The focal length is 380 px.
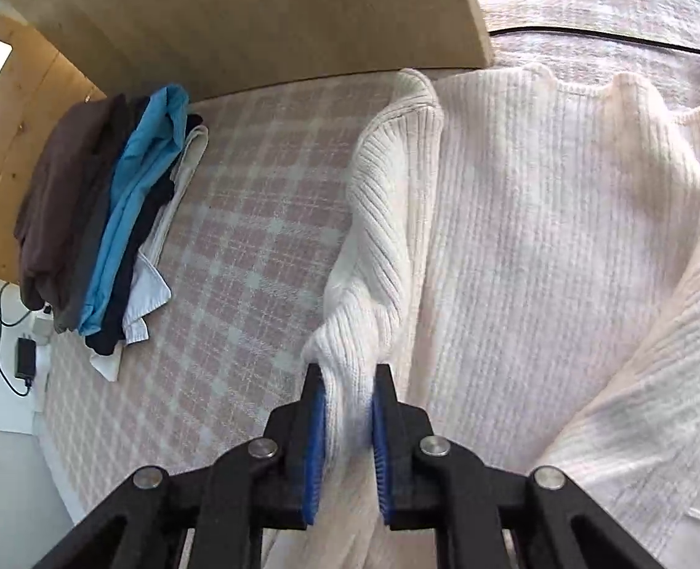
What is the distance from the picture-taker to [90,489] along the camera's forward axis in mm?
369

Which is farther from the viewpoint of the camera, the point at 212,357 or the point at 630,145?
the point at 212,357

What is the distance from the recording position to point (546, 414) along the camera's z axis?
154 millimetres

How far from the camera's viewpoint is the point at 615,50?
163 millimetres

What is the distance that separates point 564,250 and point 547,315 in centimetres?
3.3

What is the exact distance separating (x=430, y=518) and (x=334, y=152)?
243 millimetres

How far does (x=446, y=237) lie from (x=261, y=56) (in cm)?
23.2

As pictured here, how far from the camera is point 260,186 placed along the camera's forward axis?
0.973ft

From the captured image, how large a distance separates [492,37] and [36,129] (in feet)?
2.251

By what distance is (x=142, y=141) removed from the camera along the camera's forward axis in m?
0.307

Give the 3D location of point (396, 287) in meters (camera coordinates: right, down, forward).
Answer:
(0.018, 0.001, 0.145)

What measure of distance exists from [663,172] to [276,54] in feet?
0.961

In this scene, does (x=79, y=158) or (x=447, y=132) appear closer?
(x=447, y=132)

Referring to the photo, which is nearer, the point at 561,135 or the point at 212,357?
the point at 561,135

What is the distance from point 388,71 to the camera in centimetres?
25.3

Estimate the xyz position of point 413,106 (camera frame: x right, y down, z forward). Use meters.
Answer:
(0.035, -0.097, 0.190)

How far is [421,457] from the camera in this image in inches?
3.09

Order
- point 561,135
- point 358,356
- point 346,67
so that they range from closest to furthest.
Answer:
point 358,356, point 561,135, point 346,67

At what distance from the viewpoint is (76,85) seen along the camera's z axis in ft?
1.566

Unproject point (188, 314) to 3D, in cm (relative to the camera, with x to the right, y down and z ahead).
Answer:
(-14.1, 2.7, 31.1)

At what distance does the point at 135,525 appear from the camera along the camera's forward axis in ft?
0.176

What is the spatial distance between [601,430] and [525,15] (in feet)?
0.876

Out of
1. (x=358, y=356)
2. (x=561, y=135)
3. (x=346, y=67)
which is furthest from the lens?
(x=346, y=67)
